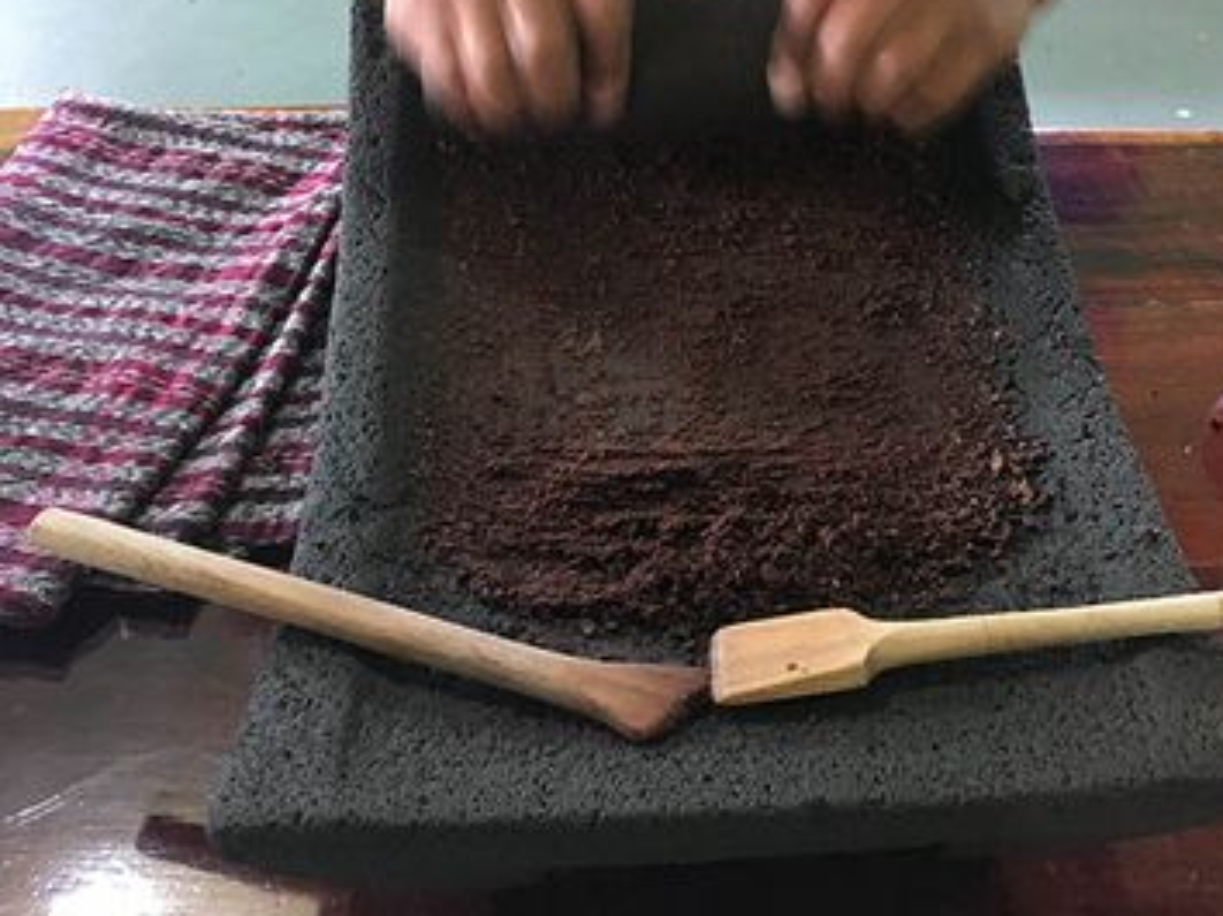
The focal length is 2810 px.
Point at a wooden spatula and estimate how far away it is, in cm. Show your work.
Position in the image: (388, 627)
Edge pixels: (29, 530), (685, 710)
Span in the image = sqrt((685 - 29)^2 + (710 - 530)^2) = 680 px
Physical span ≈ 21.0 cm
Distance = focal length * physical span / span in the image = 2810 * 21.0 / 680 = 86.8 cm
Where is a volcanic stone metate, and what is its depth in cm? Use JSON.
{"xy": [761, 423], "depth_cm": 97.7}
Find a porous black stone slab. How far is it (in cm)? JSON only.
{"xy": [772, 765], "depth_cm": 84.3}
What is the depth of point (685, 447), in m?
0.965
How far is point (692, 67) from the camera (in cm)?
96.9
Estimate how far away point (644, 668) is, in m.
0.872
